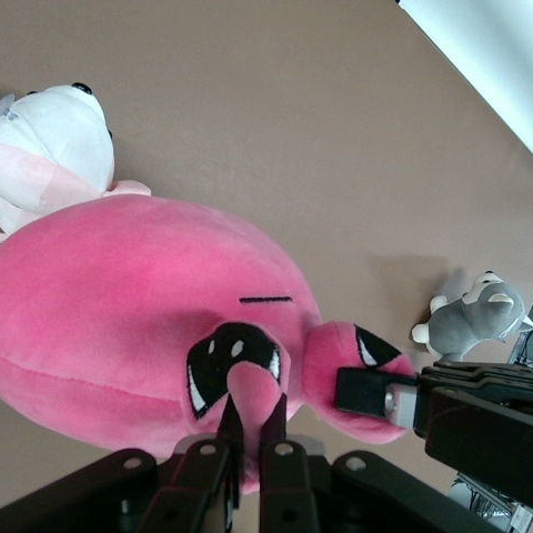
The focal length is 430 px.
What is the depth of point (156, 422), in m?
0.178
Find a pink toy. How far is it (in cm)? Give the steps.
Location: (122, 311)
Opposite edges: (159, 455), (230, 215)
Apparent size = sqrt((230 - 159)^2 + (455 - 215)^2) = 250 px
True size: about 11.8 cm
Depth = focal length * true size / apparent size = 430 * 11.8 / 250 = 20.3 cm
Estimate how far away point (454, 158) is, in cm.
81.9
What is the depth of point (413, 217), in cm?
79.8
